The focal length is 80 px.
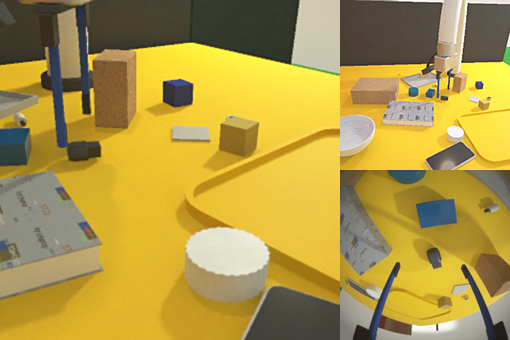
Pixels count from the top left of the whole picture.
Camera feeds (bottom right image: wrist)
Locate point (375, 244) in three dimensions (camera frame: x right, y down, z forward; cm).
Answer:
(-8.1, -1.6, 11.2)

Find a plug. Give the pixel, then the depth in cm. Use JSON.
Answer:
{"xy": [434, 257], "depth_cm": 12.6}

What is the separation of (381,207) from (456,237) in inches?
5.38

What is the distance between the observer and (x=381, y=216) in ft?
0.359

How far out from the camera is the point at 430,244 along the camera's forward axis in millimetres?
136

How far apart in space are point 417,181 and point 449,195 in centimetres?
5.2

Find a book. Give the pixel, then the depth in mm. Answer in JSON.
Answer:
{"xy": [355, 231], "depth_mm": 98}

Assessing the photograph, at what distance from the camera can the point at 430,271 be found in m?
0.167

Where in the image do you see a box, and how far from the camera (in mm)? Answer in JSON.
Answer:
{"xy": [496, 274], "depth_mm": 92}

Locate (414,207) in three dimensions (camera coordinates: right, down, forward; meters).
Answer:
(-0.015, -0.071, 0.105)

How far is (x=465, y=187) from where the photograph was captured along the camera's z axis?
0.266 feet

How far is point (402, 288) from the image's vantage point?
20.4cm

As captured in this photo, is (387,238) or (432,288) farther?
(432,288)

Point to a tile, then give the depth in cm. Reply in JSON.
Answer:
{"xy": [460, 288], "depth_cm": 19.8}

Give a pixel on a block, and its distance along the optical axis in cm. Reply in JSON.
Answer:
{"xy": [436, 213], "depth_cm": 8.7}

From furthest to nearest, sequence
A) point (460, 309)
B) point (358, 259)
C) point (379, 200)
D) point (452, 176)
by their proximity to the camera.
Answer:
1. point (460, 309)
2. point (358, 259)
3. point (379, 200)
4. point (452, 176)

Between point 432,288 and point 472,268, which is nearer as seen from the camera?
point 472,268

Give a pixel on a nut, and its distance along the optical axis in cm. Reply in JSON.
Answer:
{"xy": [465, 297], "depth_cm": 22.2}

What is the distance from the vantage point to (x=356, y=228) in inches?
3.77

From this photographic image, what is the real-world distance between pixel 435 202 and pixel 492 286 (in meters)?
0.158

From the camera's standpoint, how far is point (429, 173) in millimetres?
74

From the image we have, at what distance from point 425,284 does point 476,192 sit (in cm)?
22.4

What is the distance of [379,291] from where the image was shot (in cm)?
20.5
